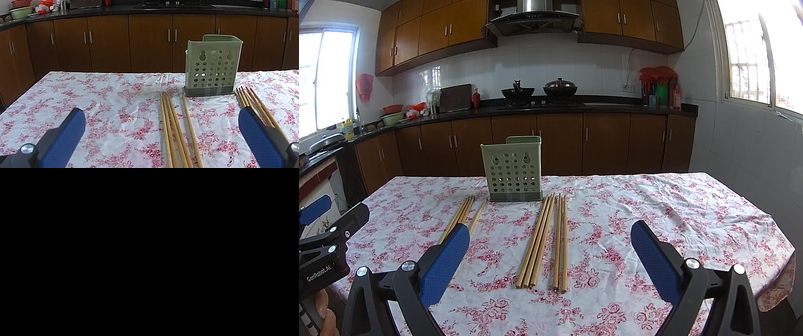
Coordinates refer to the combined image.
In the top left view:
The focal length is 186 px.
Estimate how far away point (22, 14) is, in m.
1.66
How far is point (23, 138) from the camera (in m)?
0.25
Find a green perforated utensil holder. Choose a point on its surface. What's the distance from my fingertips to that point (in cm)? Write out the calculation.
Where the fingertips would meet: pixel (162, 106), depth ≈ 13.1 cm
Green perforated utensil holder: pixel (212, 66), depth ≈ 41.1 cm
Forward = object depth − fingertip depth = 41.1 − 13.1 = 28.0 cm
Right of the fingertips ≈ 11.3 cm
Down from the fingertips ≈ -1.6 cm
Total distance = √(forward² + right² + down²) = √(28.0² + 11.3² + (-1.6)²) = 30.2 cm
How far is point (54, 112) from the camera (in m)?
0.35
